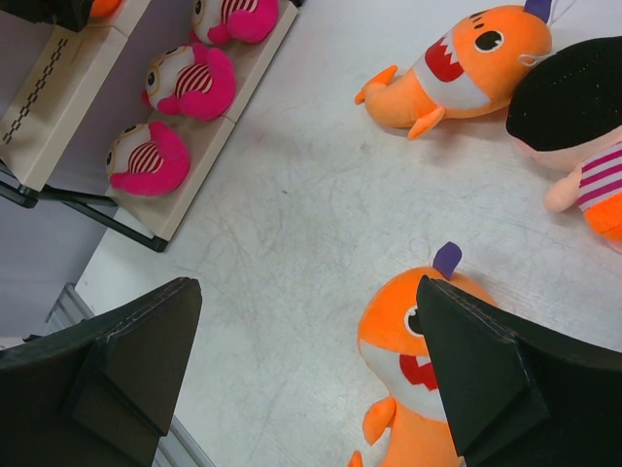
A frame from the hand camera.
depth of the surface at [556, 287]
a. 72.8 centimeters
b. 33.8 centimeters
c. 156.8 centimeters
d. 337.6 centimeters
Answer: b.
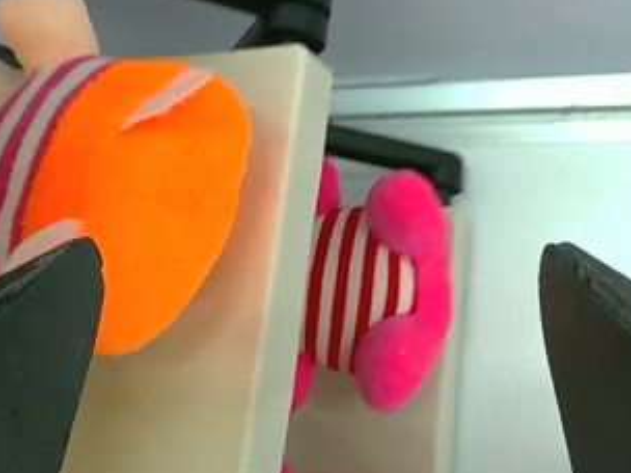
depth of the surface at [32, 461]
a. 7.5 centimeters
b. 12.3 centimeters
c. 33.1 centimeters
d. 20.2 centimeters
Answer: b.
